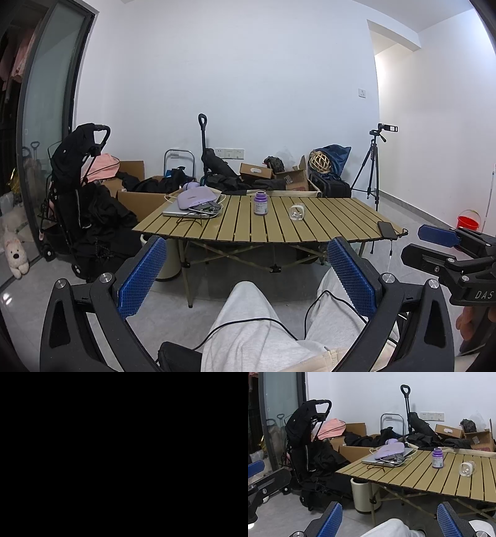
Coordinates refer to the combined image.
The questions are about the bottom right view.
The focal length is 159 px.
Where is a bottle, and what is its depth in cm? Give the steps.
Location: (437, 458)
Edge pixels: (437, 447), (437, 468)
Size in the image = 468 − 447 = 21 px
Actual size ≈ 10.9 cm
Depth = focal length × actual size ÷ size in the image = 159 × 10.9 ÷ 21 = 82.5 cm
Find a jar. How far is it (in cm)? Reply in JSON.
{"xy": [467, 468], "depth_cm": 70.5}
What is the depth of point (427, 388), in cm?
147.6
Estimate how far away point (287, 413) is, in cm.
163.3
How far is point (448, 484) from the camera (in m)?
0.65
